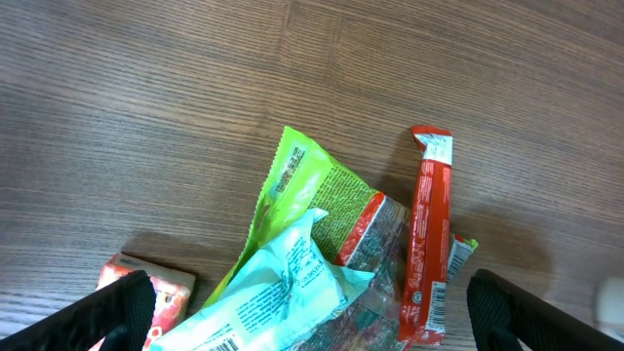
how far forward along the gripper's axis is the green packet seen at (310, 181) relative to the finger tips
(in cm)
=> 11.8
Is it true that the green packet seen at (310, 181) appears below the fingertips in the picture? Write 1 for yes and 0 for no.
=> 0
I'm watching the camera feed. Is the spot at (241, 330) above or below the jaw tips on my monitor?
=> below
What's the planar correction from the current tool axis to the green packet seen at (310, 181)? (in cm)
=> left: 0.1 / down: 2.4
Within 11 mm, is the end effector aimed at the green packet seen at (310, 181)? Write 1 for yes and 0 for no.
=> 0
